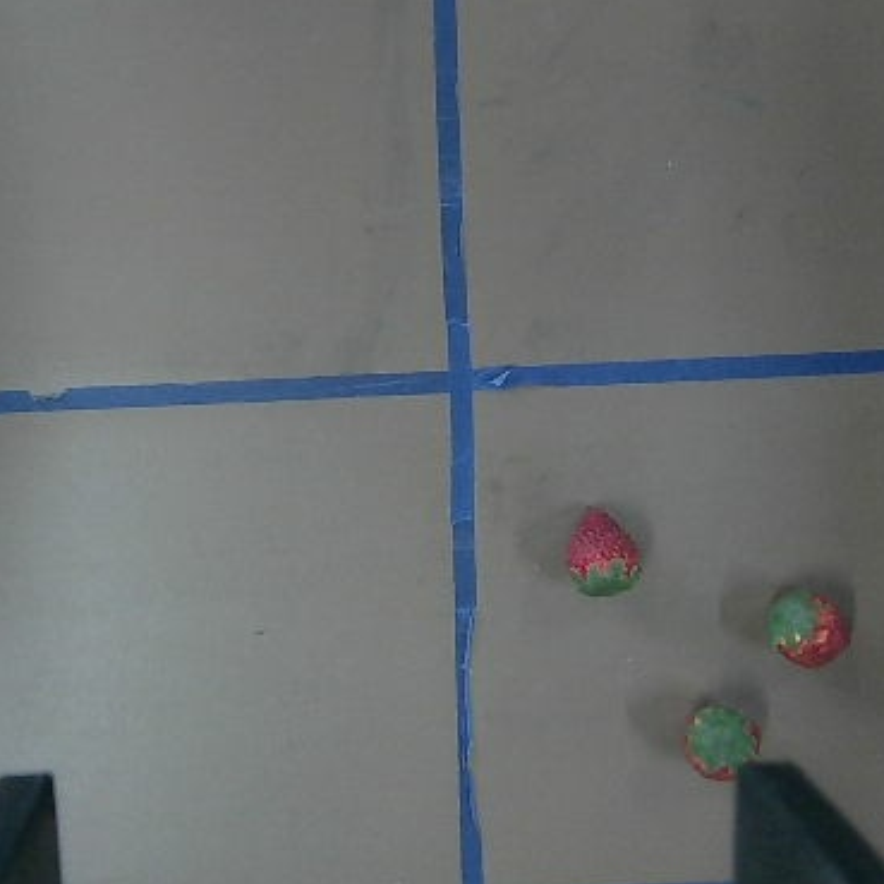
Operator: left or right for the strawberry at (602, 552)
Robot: right
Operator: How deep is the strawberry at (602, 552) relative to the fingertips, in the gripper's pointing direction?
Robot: approximately 304 millimeters
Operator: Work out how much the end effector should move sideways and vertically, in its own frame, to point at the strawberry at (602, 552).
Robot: right 109 millimeters, down 40 millimeters
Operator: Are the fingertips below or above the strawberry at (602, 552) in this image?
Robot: below
